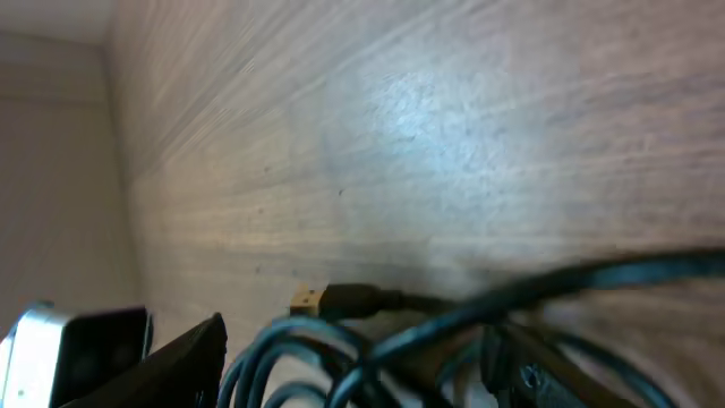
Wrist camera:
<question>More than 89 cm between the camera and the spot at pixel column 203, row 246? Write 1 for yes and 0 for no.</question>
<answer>0</answer>
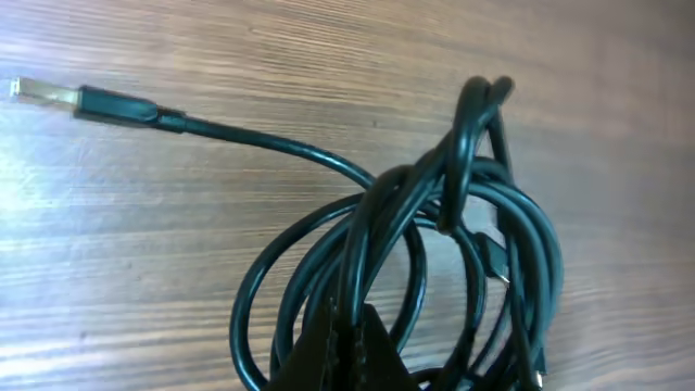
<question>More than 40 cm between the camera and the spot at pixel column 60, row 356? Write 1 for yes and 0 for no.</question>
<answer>0</answer>
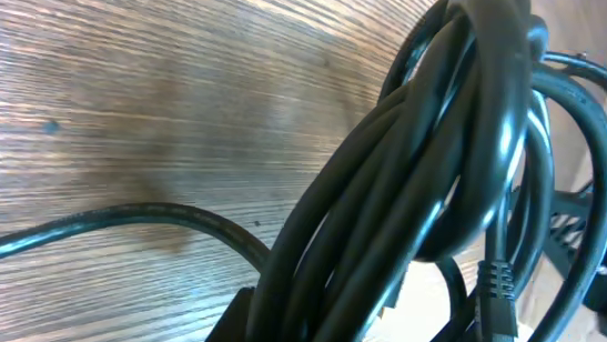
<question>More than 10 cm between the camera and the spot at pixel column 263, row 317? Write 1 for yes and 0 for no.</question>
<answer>0</answer>
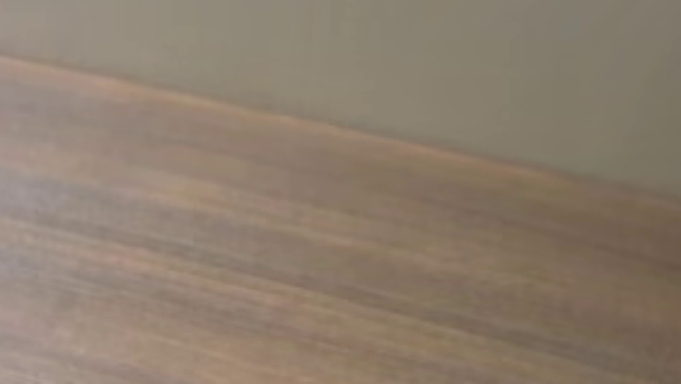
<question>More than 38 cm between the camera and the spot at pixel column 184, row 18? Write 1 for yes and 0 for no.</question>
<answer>1</answer>
